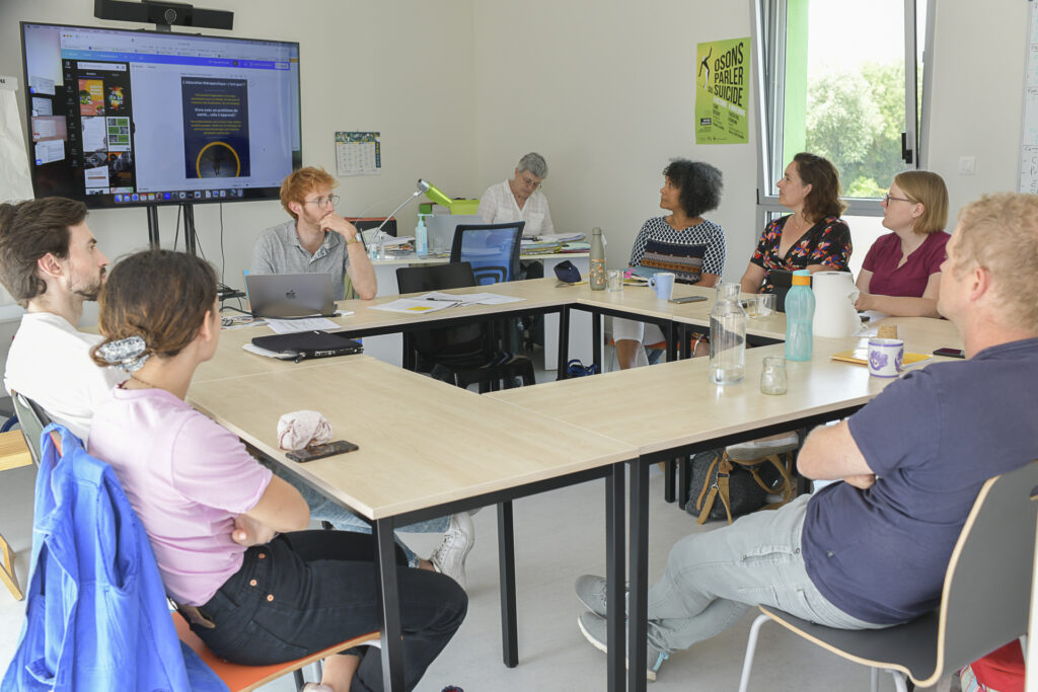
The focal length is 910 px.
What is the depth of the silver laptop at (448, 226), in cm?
565.6
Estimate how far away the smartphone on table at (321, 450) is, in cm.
180.6
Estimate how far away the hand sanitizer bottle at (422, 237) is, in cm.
560.9
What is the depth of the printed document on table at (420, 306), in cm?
360.1
